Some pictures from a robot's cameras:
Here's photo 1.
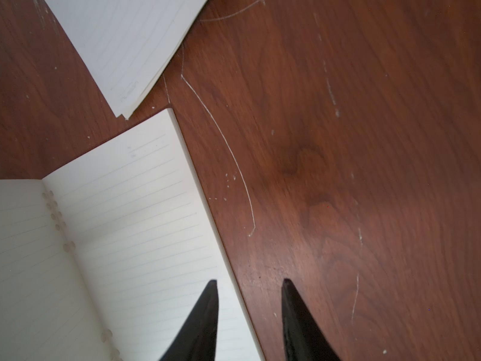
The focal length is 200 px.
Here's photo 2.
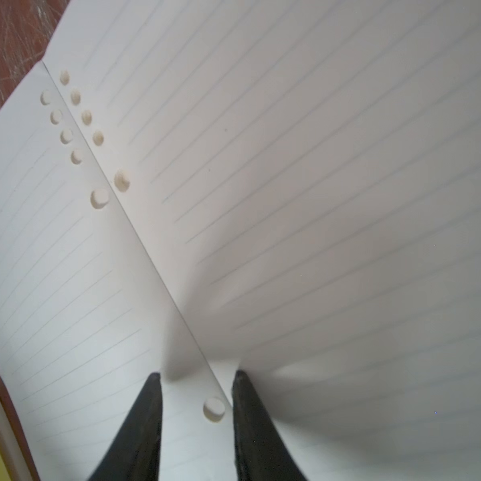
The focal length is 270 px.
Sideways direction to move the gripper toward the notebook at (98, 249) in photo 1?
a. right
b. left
b. left

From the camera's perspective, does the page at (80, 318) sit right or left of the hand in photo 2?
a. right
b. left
b. left

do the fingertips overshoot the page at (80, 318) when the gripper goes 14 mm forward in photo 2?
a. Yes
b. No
b. No

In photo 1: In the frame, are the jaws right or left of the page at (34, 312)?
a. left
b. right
b. right

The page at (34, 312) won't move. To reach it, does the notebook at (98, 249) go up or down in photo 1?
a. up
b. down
b. down

